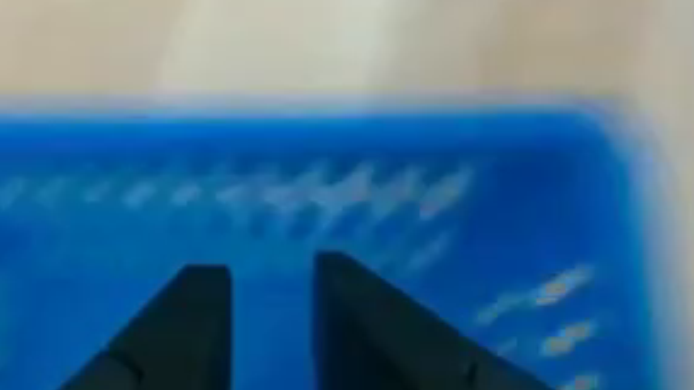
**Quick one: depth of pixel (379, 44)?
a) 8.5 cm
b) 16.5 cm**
b

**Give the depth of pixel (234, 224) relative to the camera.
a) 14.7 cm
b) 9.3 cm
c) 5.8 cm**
a

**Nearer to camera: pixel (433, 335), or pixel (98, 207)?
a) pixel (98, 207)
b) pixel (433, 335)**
b

